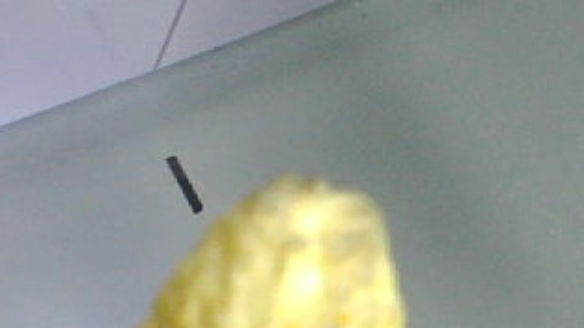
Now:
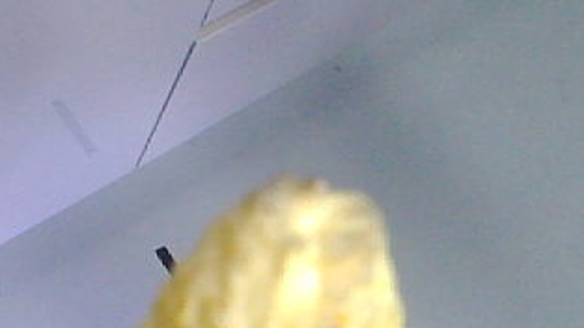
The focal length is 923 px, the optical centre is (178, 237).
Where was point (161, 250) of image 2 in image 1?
[173, 160]
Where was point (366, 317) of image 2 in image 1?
moved
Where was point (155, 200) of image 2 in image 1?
[171, 113]
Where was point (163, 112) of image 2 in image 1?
[183, 1]
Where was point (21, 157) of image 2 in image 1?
[42, 6]
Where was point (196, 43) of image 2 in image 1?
out of view
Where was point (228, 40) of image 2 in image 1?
out of view
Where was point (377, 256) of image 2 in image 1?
moved
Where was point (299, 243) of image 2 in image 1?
moved
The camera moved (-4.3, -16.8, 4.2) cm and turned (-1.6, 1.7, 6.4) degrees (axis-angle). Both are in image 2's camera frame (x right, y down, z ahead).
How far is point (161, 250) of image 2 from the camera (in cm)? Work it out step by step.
In image 1: (173, 160)
Lens distortion: small
Without the rotation = (173, 160) rotated by (1.6, -1.7, -6.4) degrees = (136, 137)
Disparity in y = 137 - 250 = -113 px
Pixels from centre = 137 - 237 = -100 px
Depth = (focal length * move down - pixels from centre * move ahead) / disparity = (923 * (-16.8) - (-100) * 4.2) / (-113) = (-15506.4 - (-420)) / (-113) = -15086.4 / (-113) = 133.5 cm
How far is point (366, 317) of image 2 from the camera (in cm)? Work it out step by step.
In image 1: it moved, so can't triangulate
Depth: about 9.0 cm
